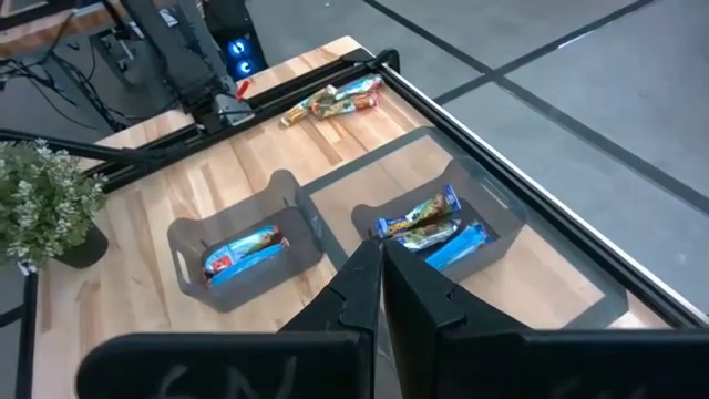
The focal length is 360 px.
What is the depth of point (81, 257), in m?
0.57
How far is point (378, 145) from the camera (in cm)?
66.7
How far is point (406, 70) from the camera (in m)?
2.27
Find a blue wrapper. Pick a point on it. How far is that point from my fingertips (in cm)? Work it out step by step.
Where the fingertips would meet: pixel (388, 258), depth ≈ 10.9 cm
Blue wrapper: pixel (269, 251), depth ≈ 52.0 cm
Ahead = object depth - fingertip depth = 52.0 - 10.9 = 41.1 cm
Right of the fingertips ≈ -13.0 cm
Down from the fingertips ≈ 5.9 cm
Straight-line distance = √(ahead² + right² + down²) = √(41.1² + (-13.0)² + 5.9²) = 43.5 cm
